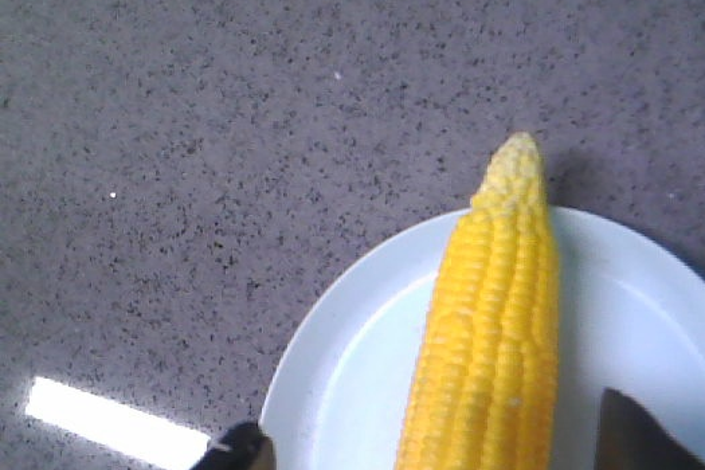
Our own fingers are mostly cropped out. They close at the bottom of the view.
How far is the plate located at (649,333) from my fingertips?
12.1 centimetres
